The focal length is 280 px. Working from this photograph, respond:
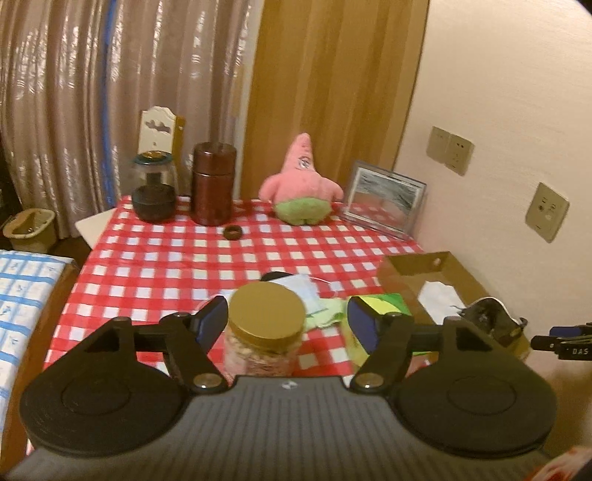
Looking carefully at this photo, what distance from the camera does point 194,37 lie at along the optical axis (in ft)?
3.739

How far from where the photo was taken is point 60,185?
4.458 feet

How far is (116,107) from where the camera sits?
1.223 m

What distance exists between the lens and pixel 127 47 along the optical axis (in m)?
1.064

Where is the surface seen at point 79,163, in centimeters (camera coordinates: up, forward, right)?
(44.5, 133.1, -131.3)

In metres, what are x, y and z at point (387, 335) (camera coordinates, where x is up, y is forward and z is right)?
(-0.033, 0.082, 0.032)

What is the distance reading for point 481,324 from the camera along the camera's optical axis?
1.245ft

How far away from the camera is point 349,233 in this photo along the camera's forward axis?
2.409 ft

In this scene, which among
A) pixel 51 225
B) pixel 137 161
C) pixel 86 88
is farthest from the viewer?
pixel 51 225

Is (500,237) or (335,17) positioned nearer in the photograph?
(500,237)

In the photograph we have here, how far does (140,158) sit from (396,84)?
0.747 metres

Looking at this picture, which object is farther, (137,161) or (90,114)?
(90,114)

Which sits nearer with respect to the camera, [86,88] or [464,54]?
[464,54]

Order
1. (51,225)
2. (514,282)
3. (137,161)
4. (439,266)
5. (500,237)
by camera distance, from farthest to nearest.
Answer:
(51,225)
(439,266)
(137,161)
(500,237)
(514,282)

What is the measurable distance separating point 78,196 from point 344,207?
169.1 cm

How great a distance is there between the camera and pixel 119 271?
1.545 ft

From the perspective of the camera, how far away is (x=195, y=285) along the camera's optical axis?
492 mm

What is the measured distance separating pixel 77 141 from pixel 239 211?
52.70 inches

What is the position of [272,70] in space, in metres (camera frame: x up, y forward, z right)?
(0.429, 0.632, -0.041)

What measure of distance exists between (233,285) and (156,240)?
22.1cm

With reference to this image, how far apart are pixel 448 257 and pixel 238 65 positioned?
134.4 centimetres

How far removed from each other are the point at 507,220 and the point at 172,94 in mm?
1587

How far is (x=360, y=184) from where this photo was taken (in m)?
0.750
